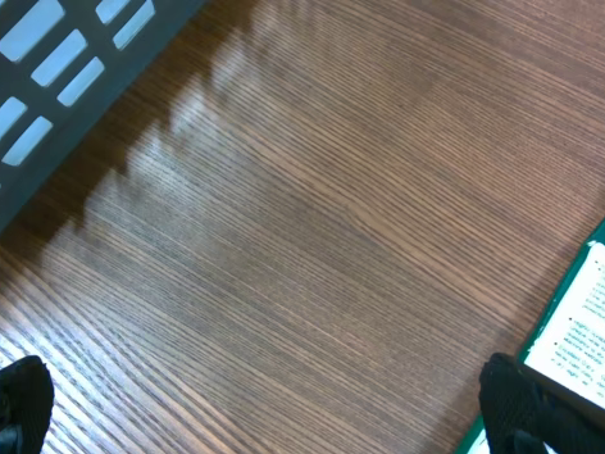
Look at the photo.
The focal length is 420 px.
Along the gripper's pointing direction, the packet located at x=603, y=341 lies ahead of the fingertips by 89 mm.
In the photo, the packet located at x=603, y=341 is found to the right of the gripper.
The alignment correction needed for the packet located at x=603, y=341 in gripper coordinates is 166 mm to the right and 66 mm down.
